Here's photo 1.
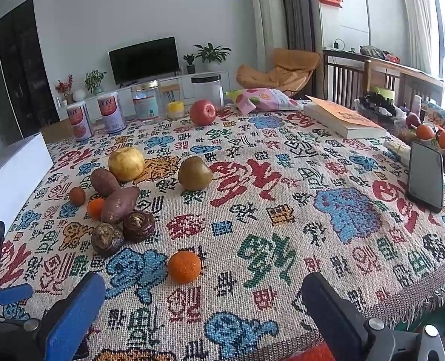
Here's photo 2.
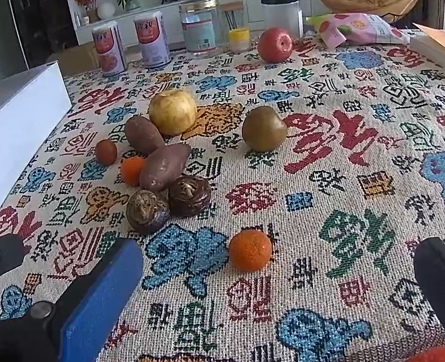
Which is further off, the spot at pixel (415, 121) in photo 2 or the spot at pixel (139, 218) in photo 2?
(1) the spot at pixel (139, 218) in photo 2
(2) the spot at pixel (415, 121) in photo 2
2
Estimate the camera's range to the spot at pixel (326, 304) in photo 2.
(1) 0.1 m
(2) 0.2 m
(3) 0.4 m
2
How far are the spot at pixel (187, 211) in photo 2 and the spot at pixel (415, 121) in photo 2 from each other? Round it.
0.3 m
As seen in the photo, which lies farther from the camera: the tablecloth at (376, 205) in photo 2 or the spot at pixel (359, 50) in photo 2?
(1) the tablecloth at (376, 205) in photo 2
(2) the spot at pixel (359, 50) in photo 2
2
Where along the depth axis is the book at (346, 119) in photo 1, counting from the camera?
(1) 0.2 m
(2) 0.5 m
2
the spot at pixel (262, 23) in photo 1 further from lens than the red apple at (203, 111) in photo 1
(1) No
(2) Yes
2
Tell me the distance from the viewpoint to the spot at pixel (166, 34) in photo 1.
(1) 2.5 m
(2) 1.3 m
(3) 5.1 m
1
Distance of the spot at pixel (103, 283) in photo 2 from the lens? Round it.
0.1 m
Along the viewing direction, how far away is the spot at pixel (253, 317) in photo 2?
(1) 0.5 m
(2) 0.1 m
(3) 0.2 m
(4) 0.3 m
3
